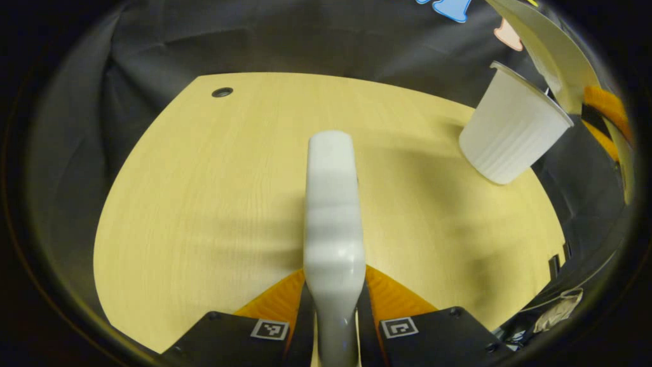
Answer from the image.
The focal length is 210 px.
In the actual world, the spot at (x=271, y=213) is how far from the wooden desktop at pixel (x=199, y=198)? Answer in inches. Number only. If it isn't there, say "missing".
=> 4.3
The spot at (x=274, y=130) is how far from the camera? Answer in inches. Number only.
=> 13.7
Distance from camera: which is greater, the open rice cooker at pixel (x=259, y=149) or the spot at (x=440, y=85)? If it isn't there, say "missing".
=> missing
